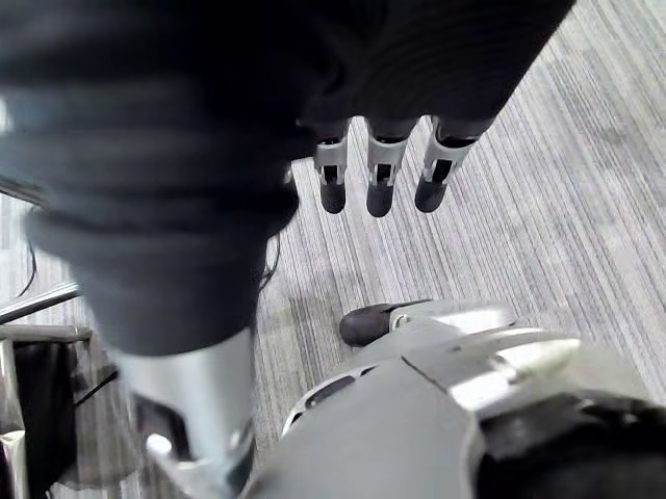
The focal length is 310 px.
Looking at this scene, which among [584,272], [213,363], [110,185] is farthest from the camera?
[584,272]

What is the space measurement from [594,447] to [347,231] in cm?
55.2

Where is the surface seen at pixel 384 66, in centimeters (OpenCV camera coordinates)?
(1.2, -3.9, 6.3)

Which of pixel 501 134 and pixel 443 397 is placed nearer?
pixel 443 397

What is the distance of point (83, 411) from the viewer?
60.6 centimetres

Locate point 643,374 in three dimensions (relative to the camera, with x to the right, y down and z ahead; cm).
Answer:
(50.6, 18.0, 48.9)

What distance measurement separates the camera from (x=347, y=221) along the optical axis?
0.63 meters

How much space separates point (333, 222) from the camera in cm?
63.9

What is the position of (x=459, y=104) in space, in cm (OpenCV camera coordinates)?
(3.3, -3.9, 7.7)

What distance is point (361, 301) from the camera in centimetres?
59.6

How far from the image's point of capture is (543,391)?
4.77 inches

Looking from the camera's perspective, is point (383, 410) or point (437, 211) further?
point (437, 211)

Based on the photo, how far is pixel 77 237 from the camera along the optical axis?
2.64 inches

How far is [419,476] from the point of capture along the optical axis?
0.305 feet

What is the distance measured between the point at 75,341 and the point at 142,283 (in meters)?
0.74

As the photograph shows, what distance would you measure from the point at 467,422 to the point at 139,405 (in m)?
0.11

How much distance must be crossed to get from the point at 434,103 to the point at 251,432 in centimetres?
13.0

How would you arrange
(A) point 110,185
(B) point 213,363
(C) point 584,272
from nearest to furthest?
(A) point 110,185, (B) point 213,363, (C) point 584,272

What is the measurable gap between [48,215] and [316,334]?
1.814 ft

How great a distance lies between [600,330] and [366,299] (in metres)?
0.38

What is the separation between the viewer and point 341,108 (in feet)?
0.23

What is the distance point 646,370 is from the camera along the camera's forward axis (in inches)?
19.28
